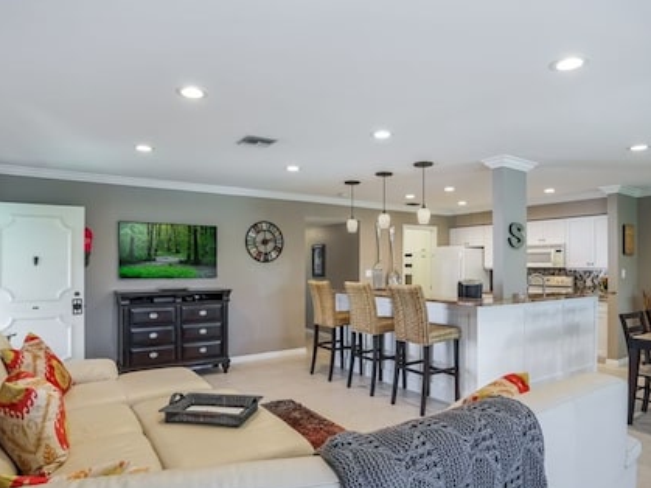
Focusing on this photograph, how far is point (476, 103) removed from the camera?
292 cm

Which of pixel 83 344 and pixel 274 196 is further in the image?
pixel 274 196

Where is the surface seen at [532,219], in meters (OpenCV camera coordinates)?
(3.28, -0.37, 7.25)

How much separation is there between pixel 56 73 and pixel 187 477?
7.76 ft

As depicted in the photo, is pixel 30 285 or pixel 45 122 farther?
pixel 30 285

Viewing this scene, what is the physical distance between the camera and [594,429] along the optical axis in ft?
5.59

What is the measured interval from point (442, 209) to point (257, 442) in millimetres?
6895

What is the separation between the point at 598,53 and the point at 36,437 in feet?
9.79

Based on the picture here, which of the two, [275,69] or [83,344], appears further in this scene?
[83,344]

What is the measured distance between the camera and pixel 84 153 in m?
4.31

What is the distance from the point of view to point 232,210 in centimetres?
623

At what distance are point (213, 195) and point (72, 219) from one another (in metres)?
1.75

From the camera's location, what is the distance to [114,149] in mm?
4190

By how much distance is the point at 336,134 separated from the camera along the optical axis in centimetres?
365

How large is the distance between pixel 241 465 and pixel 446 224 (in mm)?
8108

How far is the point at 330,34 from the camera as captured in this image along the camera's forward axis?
2074 millimetres

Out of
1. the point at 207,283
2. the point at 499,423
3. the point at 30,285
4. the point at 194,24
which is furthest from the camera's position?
the point at 207,283

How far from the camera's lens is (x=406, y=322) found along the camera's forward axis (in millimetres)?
4105

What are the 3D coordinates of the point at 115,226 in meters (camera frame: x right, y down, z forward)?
(-2.40, -0.19, 5.47)

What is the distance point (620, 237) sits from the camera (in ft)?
19.3

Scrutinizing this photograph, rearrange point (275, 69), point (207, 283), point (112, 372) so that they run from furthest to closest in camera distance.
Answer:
point (207, 283)
point (112, 372)
point (275, 69)

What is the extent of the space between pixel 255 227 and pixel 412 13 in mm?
4762

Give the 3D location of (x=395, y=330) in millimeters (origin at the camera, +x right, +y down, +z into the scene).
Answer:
(660, 814, 4298)
